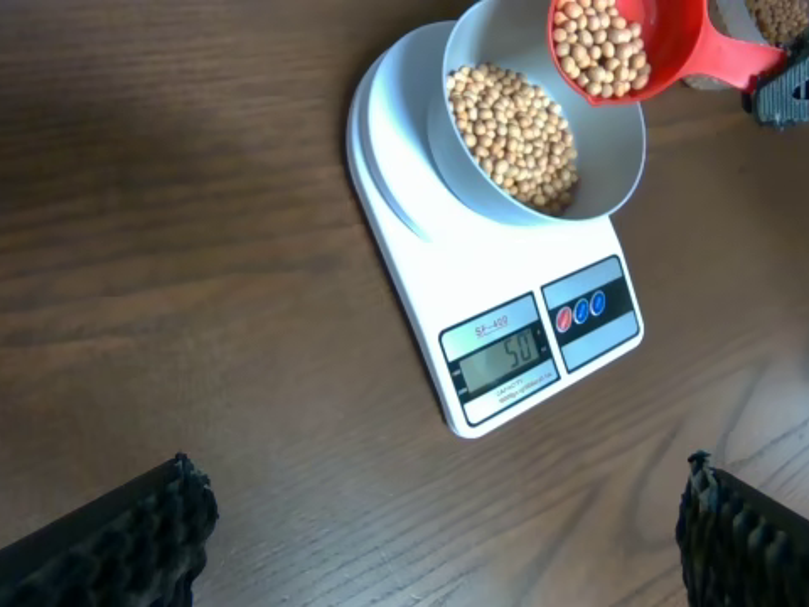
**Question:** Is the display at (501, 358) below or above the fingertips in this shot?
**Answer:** above

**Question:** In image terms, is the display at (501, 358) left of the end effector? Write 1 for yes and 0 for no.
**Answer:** 0

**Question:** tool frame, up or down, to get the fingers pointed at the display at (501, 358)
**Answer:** down

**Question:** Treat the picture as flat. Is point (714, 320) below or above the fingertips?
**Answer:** above

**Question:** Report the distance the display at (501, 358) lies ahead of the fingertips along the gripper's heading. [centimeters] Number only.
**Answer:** 19.3

